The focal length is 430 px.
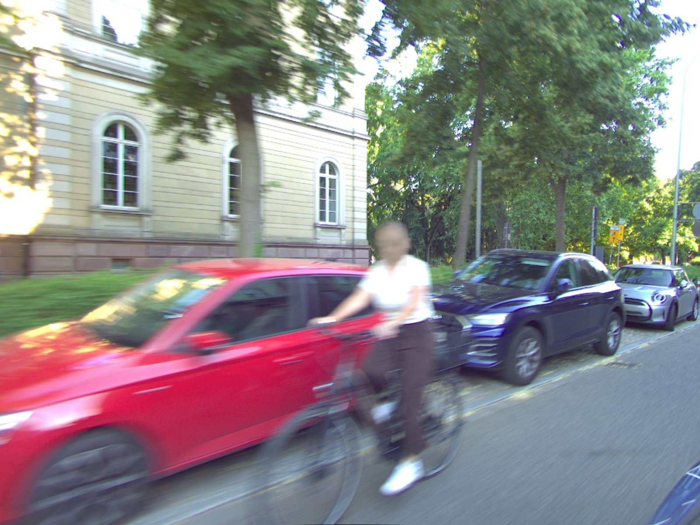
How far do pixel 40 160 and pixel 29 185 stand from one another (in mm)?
1037

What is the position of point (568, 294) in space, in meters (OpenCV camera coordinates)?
(3.04, 0.43, 6.06)

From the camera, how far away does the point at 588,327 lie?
21.1ft

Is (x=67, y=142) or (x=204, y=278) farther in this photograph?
(x=67, y=142)

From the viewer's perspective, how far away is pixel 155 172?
17627 mm

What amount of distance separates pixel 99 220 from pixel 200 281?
1541cm

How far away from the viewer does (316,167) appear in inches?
900

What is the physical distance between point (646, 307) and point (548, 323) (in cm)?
560

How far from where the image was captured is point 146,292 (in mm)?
3572

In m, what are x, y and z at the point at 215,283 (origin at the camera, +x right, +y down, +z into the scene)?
(-0.96, 0.15, 3.12)

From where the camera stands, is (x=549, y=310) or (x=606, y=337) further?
(x=606, y=337)

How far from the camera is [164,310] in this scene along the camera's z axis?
3050 mm

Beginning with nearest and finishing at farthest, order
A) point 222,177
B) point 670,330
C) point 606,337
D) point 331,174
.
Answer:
point 606,337 → point 670,330 → point 331,174 → point 222,177

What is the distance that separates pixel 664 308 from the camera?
9531 mm

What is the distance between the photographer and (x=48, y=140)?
15.2m

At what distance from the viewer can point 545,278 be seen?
6133mm

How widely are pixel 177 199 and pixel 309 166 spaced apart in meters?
7.09

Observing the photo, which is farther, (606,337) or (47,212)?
(47,212)

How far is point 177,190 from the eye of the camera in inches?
716

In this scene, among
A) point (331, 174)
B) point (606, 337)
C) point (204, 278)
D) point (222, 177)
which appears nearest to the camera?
point (204, 278)

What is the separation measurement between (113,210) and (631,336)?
55.3 feet

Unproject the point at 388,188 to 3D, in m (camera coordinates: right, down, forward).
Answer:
(5.07, -9.46, 57.46)

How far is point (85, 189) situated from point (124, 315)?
15537mm
